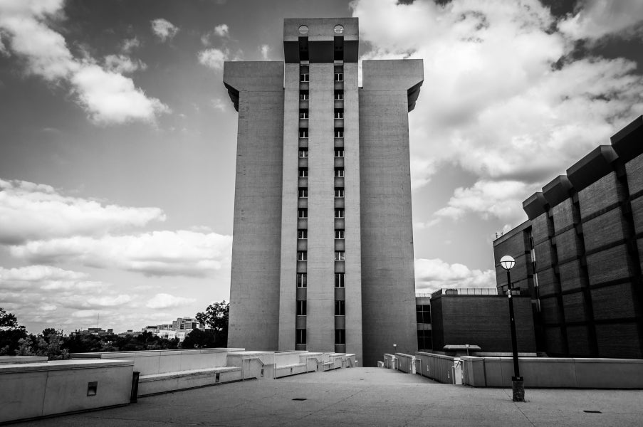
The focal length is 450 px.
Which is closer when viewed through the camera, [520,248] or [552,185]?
[552,185]

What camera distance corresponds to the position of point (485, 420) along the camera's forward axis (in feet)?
34.2

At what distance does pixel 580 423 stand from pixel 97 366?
11.6 meters

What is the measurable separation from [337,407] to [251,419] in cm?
282

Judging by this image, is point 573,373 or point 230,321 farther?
point 230,321

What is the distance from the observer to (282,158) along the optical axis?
61375 millimetres

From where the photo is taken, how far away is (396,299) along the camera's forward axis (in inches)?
2249

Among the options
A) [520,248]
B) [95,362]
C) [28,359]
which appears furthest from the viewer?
[520,248]

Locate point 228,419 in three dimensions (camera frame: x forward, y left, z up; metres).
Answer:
(10.17, 2.10, -4.64)

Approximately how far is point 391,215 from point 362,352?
706 inches

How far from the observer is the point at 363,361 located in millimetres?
55688

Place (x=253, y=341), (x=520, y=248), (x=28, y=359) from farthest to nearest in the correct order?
(x=520, y=248) → (x=253, y=341) → (x=28, y=359)

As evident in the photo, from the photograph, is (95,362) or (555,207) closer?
(95,362)

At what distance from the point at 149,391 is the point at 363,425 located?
7486 mm

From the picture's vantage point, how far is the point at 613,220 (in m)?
47.1

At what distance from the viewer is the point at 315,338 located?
51875 millimetres

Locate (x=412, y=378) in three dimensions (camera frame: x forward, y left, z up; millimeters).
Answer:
(23812, -4807, -8732)

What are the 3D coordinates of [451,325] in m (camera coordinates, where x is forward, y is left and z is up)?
(57.88, -16.61, -14.38)

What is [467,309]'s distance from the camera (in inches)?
2303

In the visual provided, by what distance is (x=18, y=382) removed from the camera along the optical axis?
32.3ft

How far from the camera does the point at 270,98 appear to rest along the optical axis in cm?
6397

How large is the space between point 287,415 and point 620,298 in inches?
1879

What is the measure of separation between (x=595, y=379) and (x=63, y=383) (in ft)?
57.6
